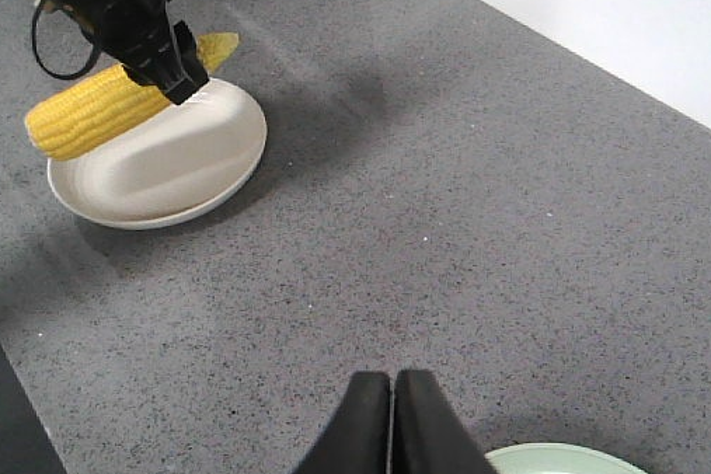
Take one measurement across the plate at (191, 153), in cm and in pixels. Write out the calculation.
Real size ≈ 17.7 cm
Edge pixels: (75, 212), (263, 118)
Apparent size = √((263 − 75)² + (212 − 118)²) = 210 px
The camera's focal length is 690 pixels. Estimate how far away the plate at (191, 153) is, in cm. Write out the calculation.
Depth = focal length × real size / apparent size = 690 × 17.7 / 210 = 58.2 cm
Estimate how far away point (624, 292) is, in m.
0.521
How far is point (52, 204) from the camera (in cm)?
60.7
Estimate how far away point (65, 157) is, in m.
0.562
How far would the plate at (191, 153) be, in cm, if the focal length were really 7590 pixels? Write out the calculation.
Depth = focal length × real size / apparent size = 7590 × 17.7 / 210 = 639.7 cm
